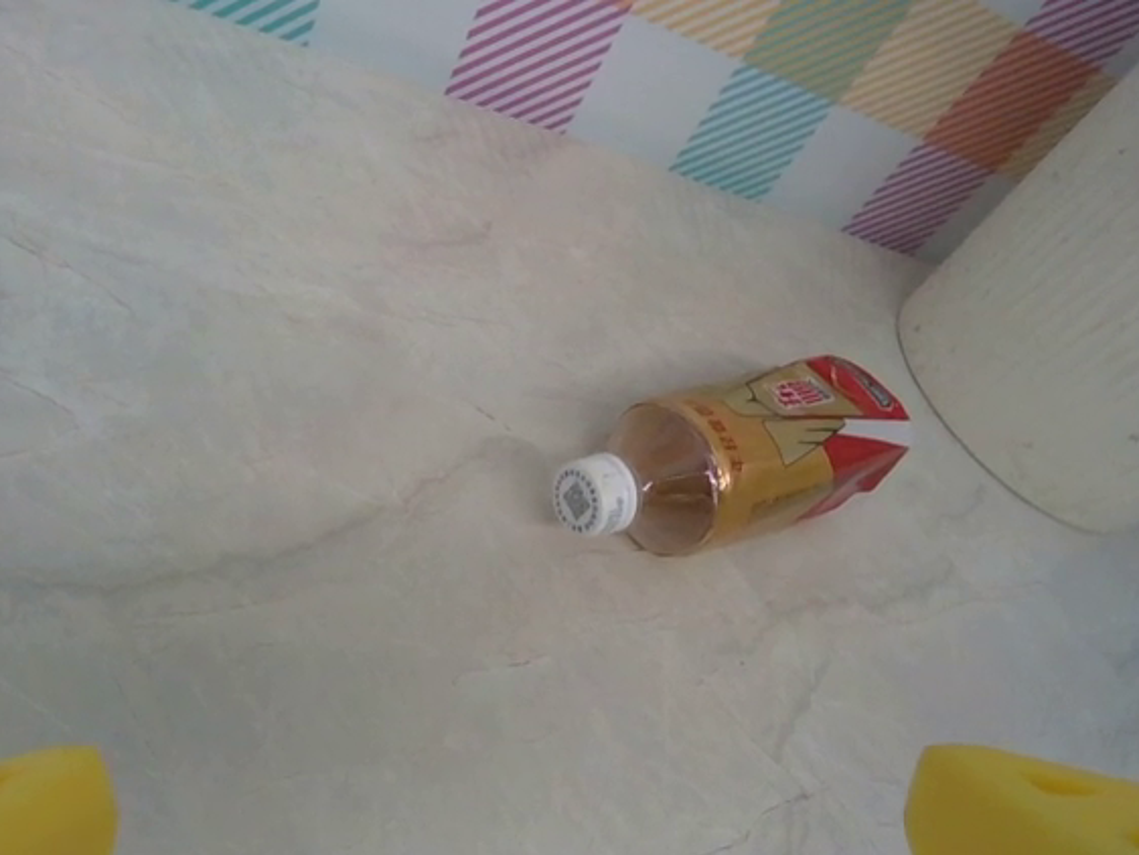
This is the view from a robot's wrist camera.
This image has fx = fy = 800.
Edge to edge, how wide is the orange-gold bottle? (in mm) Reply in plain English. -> My estimate is 61 millimetres.
